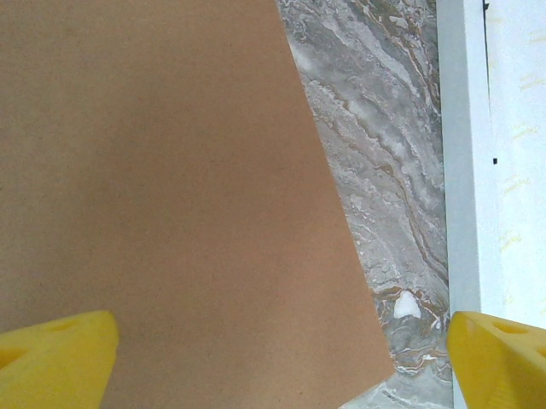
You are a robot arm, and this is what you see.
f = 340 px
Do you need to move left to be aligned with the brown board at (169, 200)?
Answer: yes
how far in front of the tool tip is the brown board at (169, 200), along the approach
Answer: Roughly 8.9 centimeters.
